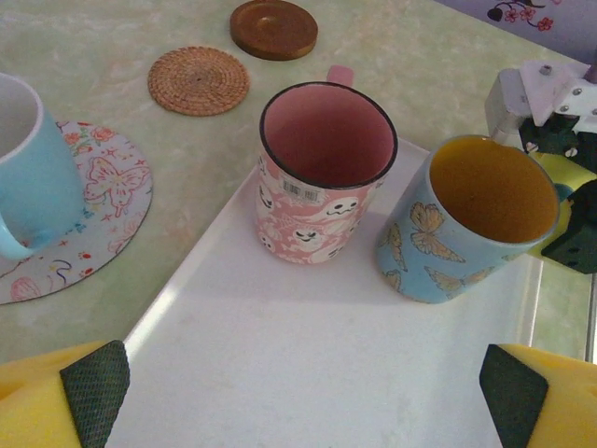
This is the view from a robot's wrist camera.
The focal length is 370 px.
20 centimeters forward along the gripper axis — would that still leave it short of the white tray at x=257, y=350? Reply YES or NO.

NO.

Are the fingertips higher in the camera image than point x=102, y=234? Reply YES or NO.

NO.

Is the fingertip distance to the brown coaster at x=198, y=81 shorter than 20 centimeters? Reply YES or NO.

NO.

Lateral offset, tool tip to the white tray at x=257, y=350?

Left by 3.3 centimeters.

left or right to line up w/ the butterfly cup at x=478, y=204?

Right.

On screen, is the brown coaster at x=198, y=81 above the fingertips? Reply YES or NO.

YES.

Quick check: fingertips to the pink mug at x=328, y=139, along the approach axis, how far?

20.8 centimeters.

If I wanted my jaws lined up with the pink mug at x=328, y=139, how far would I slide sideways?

Right by 1.8 centimeters.

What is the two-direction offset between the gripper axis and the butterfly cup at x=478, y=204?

Right by 12.3 centimeters / down by 4.2 centimeters.

